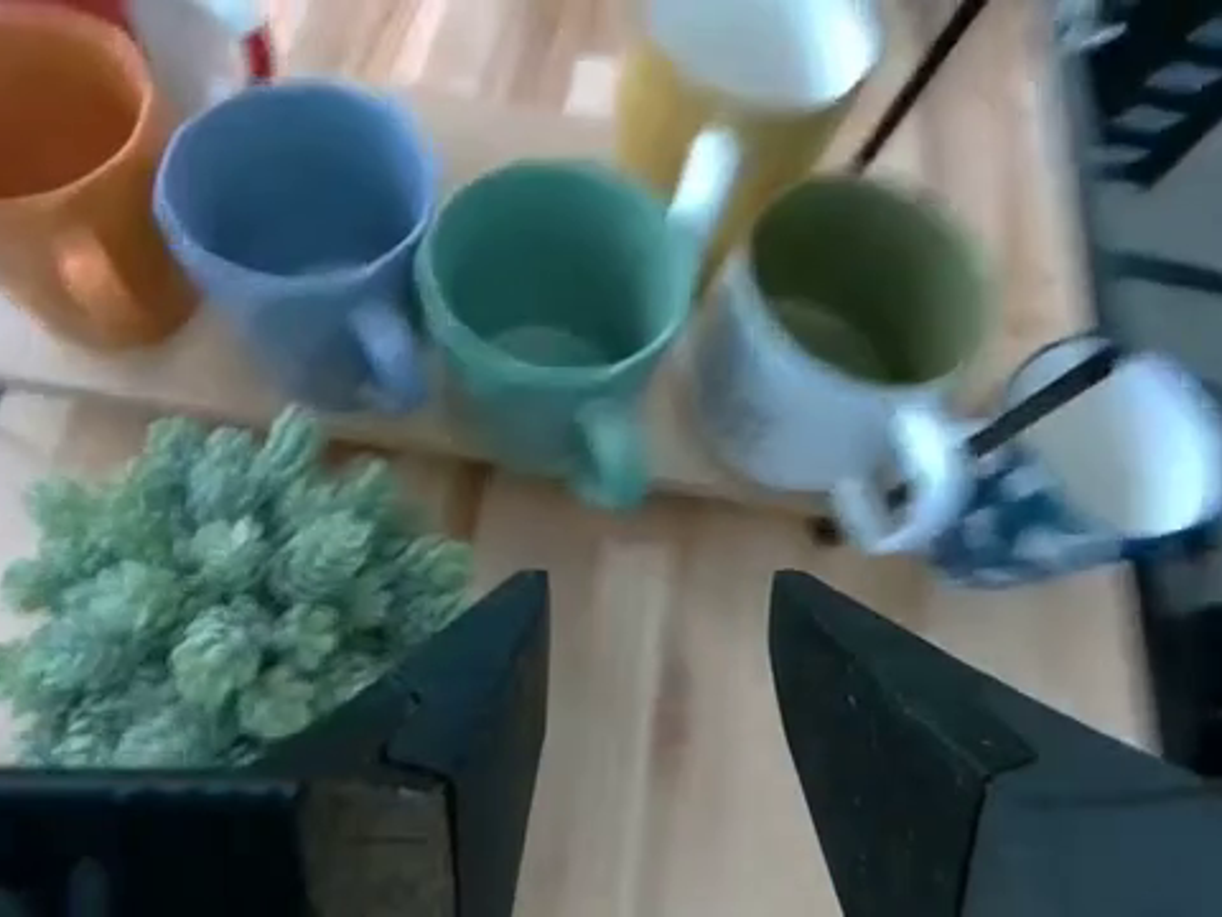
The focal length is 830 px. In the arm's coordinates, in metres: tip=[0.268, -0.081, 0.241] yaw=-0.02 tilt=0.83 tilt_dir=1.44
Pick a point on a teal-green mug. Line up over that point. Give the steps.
Teal-green mug: at (553, 294)
Where the gripper would land: (546, 794)
Offset right in the image ~ -0.009 m
Offset up in the image ~ 0.185 m
Image right, in the arm's axes = (cos(yaw), sin(yaw)) = (cos(-0.02), sin(-0.02)) = (1.000, -0.020)
Image up, in the arm's axes = (-sin(yaw), cos(yaw)) = (0.020, 1.000)
Move = offset right * image right + offset up * image up = -0.009 * (1.000, -0.020) + 0.185 * (0.020, 1.000) = (-0.005, 0.185) m
Goal = tip + move = (0.268, -0.081) + (-0.005, 0.185) = (0.263, 0.104) m
Distance to move = sqrt((-0.005)**2 + 0.185**2) = 0.185 m
Lined up before moving (within 0.02 m)? 0.185 >= 0.02, so no
